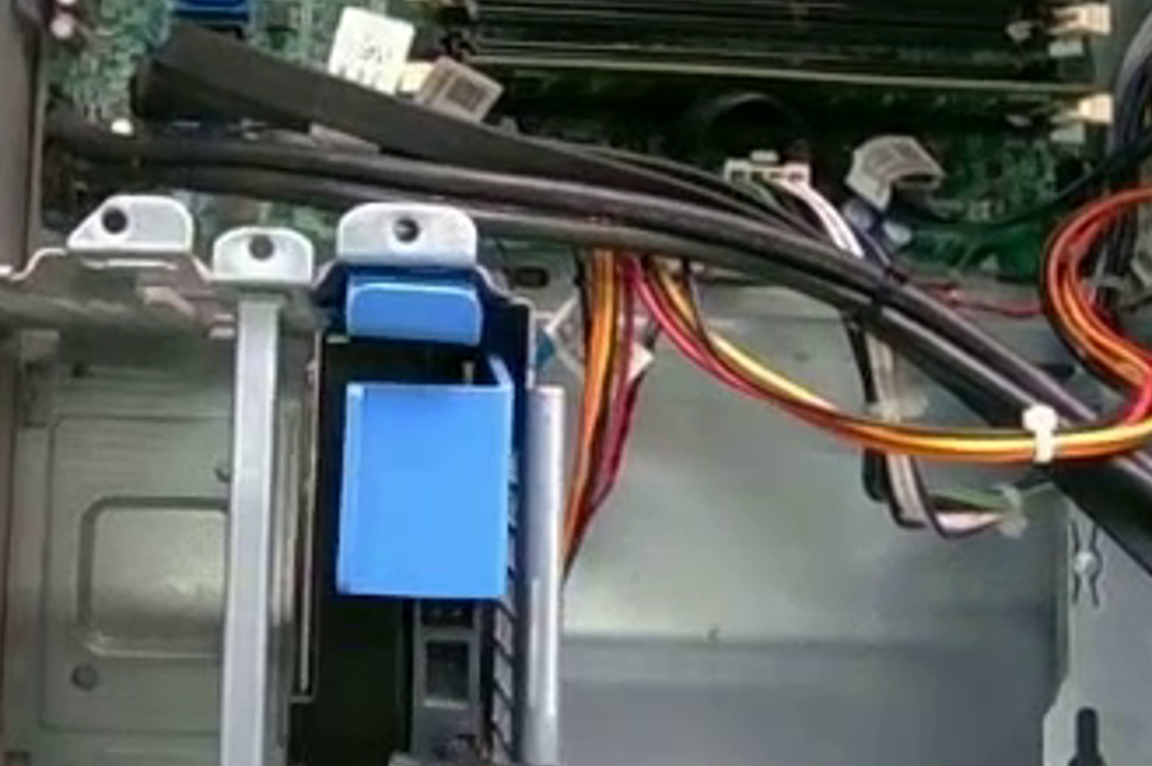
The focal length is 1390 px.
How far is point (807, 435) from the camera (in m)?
0.331
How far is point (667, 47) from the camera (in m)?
0.319
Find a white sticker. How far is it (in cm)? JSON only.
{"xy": [891, 162], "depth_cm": 30.4}
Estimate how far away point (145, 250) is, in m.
0.171
